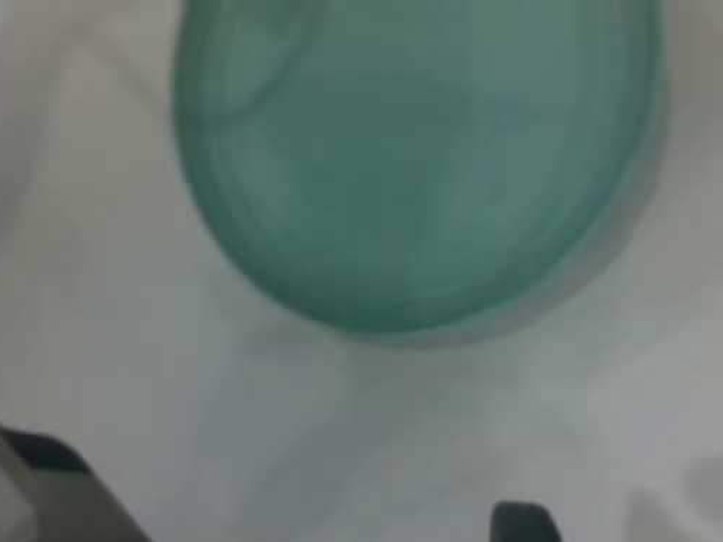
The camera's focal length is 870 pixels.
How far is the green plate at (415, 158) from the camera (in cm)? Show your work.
Real size ≈ 21.5 cm
Opposite edges: (183, 173), (654, 173)
Apparent size = 654 − 183 = 471 px
Depth = focal length × real size ÷ apparent size = 870 × 21.5 ÷ 471 = 39.7 cm
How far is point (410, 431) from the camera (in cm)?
37.3
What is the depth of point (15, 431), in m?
0.453
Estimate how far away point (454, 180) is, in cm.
38.1
